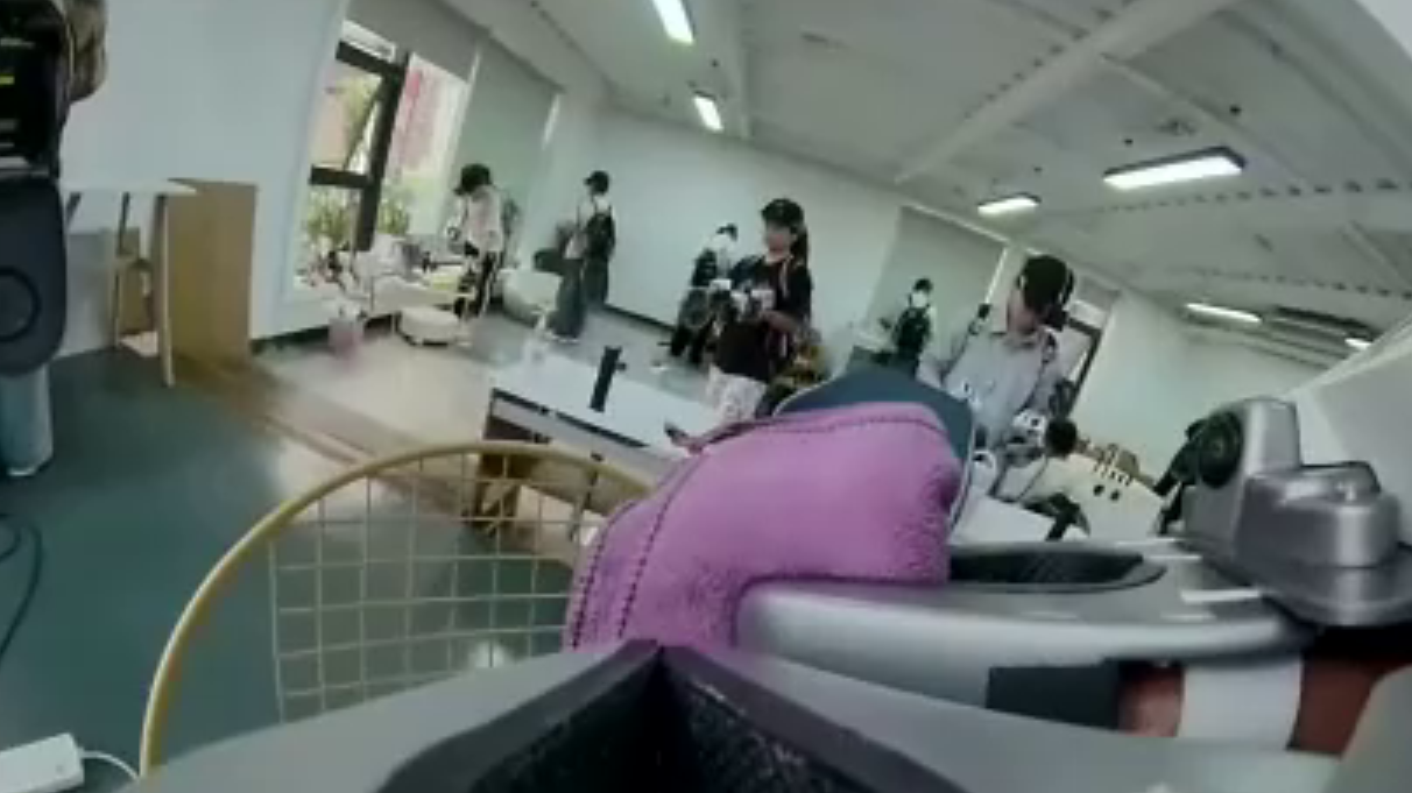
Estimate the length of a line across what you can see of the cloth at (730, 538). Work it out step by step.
True size: about 10.3 cm
Edges: (575, 583), (958, 472)
Size in the image = sqrt((958 - 575)^2 + (583 - 472)^2) = 399 px
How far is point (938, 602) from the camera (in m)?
0.086
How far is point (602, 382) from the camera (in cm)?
129.0
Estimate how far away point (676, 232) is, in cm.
503.4
